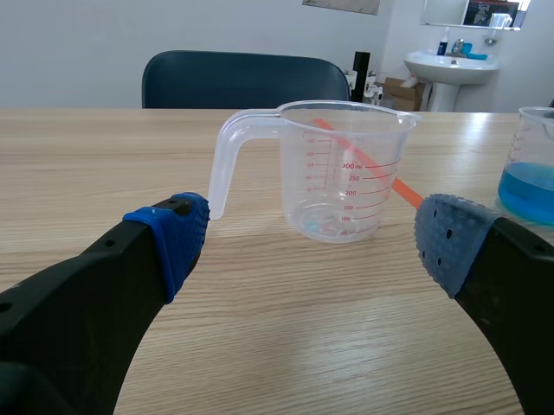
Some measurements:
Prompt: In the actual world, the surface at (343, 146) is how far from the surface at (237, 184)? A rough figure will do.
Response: It's about 155 mm.

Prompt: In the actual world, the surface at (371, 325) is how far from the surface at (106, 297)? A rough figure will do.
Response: It's about 145 mm.

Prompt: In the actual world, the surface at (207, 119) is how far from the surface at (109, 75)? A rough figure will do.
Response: It's about 779 mm.

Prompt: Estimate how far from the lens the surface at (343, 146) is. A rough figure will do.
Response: About 196 mm.

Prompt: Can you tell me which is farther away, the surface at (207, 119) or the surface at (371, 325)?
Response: The surface at (207, 119) is further away.

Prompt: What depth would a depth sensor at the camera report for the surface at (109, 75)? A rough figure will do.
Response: I'd estimate 1096 mm.

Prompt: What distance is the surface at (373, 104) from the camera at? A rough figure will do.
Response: 2045 mm or so.

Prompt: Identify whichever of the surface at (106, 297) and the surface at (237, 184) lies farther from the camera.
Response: The surface at (237, 184) is further away.

